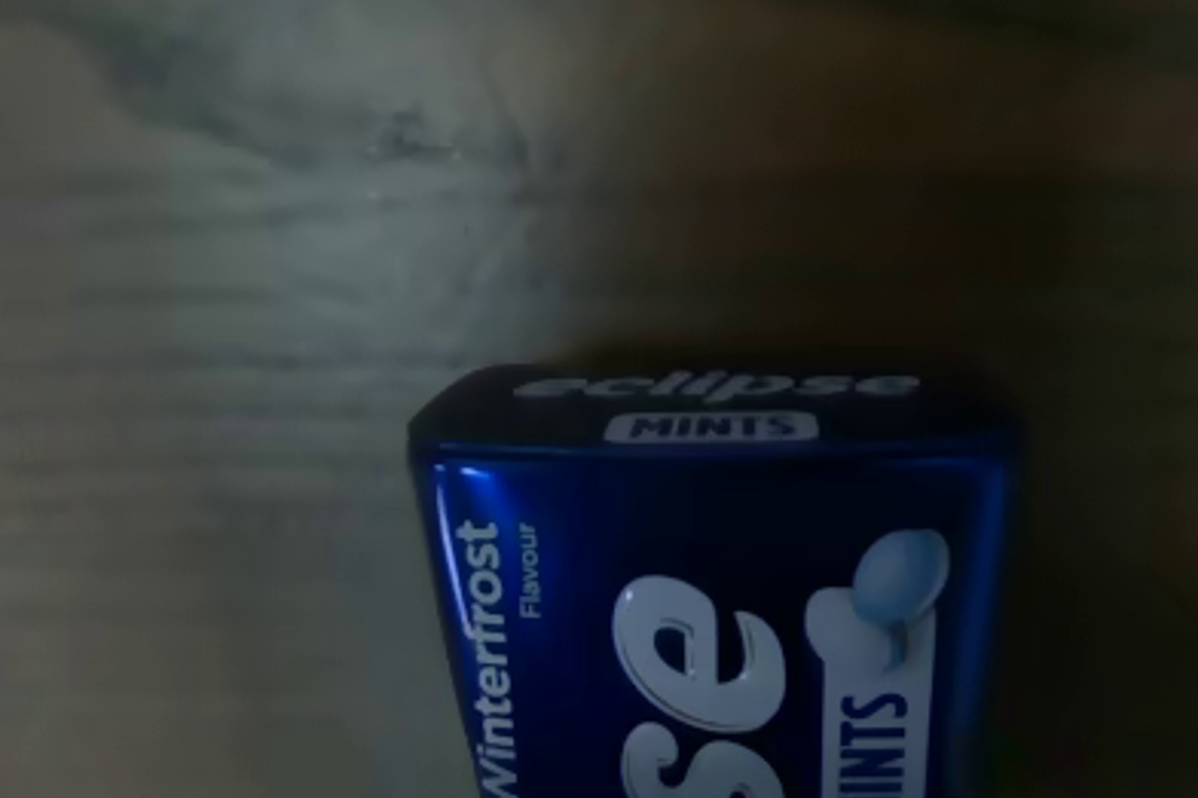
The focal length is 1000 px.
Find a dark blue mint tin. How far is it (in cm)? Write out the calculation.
Location: (713, 533)
Edges: (463, 709), (976, 709)
Span in pixels = 976 − 463 = 513 px
Real span ≈ 3.4 cm
Distance = focal length × real span / span in pixels = 1000 × 3.4 / 513 = 6.6 cm
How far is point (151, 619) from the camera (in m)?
0.099
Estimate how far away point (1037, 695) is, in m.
0.102
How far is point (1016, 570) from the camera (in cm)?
9.7
